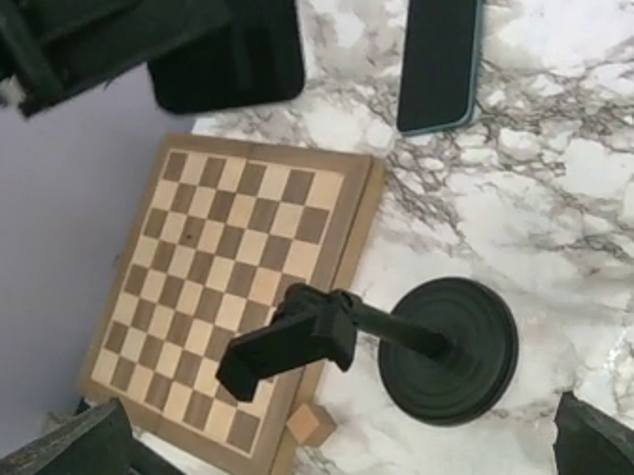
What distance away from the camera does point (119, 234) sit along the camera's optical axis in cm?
83.8

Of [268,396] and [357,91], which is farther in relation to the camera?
[357,91]

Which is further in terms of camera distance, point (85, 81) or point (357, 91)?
point (357, 91)

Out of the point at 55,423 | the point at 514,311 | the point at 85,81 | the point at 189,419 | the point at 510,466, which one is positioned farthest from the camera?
the point at 55,423

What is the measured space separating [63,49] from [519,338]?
13.79 inches

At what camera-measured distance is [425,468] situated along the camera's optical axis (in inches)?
20.95

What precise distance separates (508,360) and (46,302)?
0.506 metres

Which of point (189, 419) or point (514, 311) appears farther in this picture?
point (189, 419)

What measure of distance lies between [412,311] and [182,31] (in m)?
0.304

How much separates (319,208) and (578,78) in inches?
9.12

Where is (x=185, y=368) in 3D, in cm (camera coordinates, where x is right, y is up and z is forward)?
(-12.0, -12.2, 68.5)

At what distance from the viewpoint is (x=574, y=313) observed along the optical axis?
0.501 meters

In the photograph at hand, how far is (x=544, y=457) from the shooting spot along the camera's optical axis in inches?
18.92

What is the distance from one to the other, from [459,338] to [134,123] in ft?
1.514

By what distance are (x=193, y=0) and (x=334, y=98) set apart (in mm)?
385

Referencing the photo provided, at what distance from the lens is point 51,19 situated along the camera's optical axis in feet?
1.049

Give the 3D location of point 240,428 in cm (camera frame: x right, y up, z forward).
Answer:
(-6.5, -16.3, 62.1)

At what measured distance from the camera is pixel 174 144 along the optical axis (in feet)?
2.611

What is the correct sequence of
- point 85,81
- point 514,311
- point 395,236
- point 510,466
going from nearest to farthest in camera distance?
point 85,81 → point 510,466 → point 514,311 → point 395,236

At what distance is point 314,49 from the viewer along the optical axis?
74.7 cm

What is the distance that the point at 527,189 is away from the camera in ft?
1.818

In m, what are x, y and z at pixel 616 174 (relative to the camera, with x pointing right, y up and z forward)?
(0.211, 0.045, 0.515)

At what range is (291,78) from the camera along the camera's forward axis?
0.348 meters
